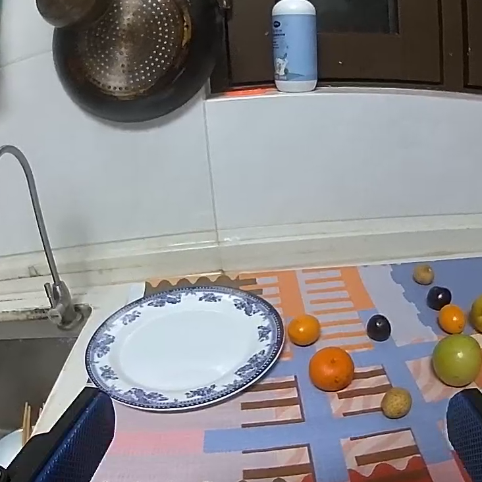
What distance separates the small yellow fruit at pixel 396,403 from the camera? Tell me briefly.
Maybe 31.7 cm.
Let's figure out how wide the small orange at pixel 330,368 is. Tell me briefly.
Looks like 4.0 cm.
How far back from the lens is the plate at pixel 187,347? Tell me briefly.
42.6 cm or so.
